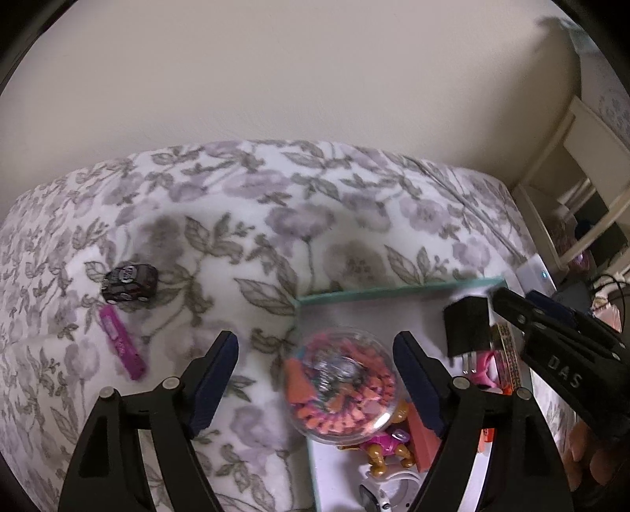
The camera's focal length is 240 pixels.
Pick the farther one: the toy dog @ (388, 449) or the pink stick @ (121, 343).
The pink stick
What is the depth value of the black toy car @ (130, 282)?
174 millimetres
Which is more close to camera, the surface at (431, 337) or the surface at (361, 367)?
The surface at (361, 367)
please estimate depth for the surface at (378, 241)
249 millimetres
